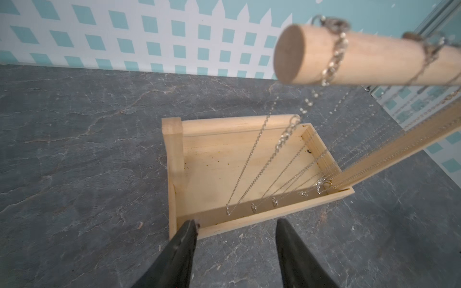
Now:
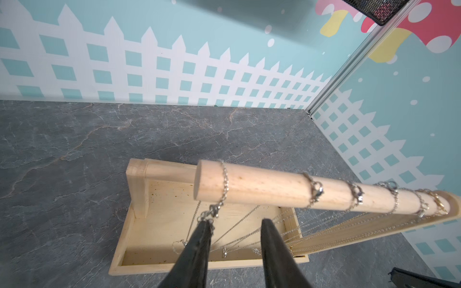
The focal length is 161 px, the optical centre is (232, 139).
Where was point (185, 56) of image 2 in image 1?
[224, 22]
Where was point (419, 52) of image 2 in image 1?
out of view
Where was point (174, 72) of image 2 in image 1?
[214, 42]
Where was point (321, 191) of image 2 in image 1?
moved
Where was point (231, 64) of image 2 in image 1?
[272, 29]
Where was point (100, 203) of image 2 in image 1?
[147, 149]
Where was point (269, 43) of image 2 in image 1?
[317, 1]
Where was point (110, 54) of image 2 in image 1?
[159, 24]
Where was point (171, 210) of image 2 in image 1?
[206, 164]
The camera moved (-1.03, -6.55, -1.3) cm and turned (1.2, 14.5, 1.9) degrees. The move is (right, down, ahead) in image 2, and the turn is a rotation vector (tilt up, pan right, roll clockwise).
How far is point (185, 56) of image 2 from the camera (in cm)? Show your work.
In image 1: (224, 22)
Lens distortion: small, but non-square pixels can throw off triangulation
Estimated depth ≈ 38.6 cm
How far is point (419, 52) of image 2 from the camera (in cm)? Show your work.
In image 1: out of view, so can't triangulate
Estimated depth ≈ 48.6 cm
